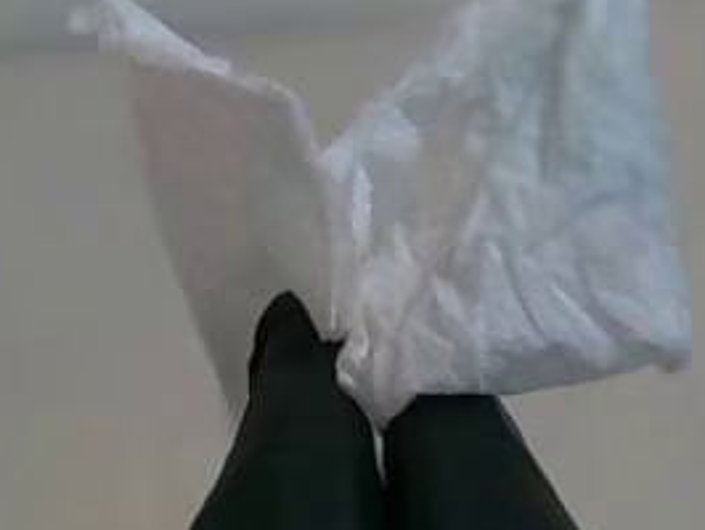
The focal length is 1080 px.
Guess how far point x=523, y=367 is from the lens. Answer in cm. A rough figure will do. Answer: 8 centimeters
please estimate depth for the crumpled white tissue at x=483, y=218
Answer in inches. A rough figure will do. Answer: 3 inches
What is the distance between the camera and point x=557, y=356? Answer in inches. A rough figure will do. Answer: 3 inches
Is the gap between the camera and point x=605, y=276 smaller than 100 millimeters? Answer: yes
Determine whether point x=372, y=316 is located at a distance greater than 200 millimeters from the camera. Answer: no
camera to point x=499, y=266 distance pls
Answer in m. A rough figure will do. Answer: 0.08 meters
